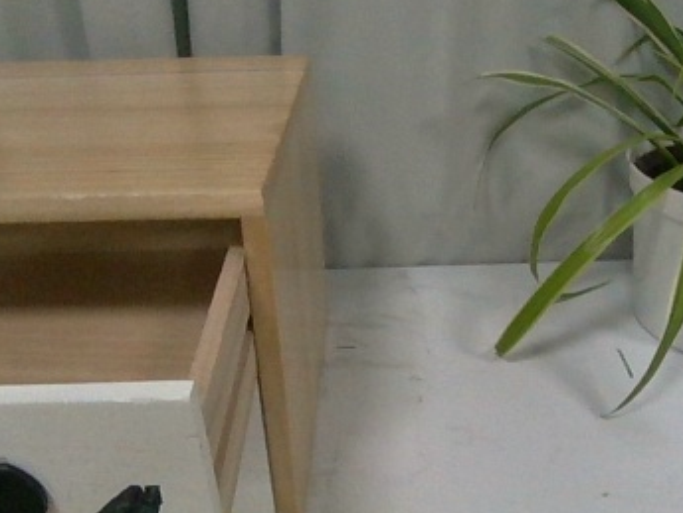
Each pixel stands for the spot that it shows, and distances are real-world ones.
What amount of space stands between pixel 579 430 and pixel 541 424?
24 millimetres

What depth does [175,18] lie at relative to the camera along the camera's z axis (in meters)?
0.604

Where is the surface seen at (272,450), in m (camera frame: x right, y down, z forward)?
(-0.035, 0.099, 0.399)

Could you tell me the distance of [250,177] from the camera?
13.76 inches

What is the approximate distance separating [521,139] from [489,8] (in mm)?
107

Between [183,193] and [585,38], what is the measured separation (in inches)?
15.24

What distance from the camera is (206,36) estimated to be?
601 mm

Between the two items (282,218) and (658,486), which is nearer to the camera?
(282,218)

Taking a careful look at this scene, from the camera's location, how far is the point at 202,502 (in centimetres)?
25.4

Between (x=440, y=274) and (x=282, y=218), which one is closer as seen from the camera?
(x=282, y=218)

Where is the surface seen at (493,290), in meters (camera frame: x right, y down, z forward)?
(0.130, 0.029, 0.668)

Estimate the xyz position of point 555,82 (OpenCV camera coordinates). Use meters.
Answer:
(0.157, -0.127, 0.580)

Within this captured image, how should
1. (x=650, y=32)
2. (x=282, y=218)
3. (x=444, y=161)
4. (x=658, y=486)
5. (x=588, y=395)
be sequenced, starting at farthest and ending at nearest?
1. (x=444, y=161)
2. (x=650, y=32)
3. (x=588, y=395)
4. (x=658, y=486)
5. (x=282, y=218)

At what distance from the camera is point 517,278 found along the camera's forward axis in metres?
0.683

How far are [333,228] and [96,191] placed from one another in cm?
36.5

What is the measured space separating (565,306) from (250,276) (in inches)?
14.31

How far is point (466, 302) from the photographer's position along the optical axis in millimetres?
655

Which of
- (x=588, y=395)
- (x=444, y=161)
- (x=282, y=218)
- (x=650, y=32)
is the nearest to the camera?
(x=282, y=218)

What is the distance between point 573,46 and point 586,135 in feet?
0.245

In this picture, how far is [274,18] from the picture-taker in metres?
0.602

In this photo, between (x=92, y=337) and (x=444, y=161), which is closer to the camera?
(x=92, y=337)

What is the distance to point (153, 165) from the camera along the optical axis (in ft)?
1.219

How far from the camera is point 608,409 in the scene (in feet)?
1.699
